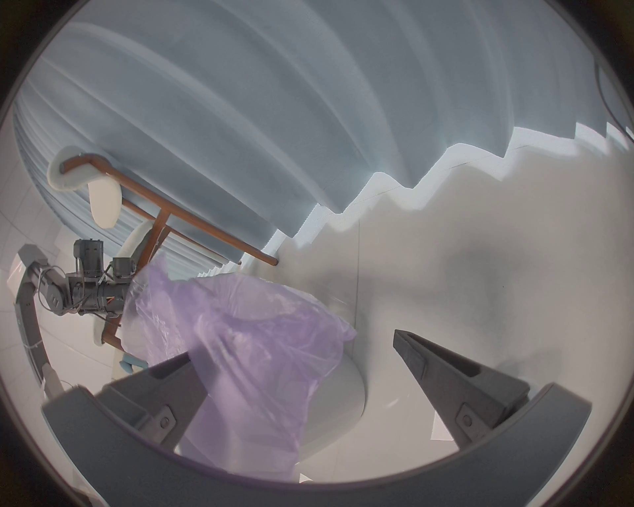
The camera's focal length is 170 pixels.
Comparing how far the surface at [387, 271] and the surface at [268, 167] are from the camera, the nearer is the surface at [387, 271].
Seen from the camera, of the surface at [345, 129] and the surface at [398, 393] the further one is the surface at [345, 129].
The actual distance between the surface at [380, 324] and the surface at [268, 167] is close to 43 centimetres.
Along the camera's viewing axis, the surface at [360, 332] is 29 centimetres out.
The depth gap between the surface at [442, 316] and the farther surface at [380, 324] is 6 centimetres.
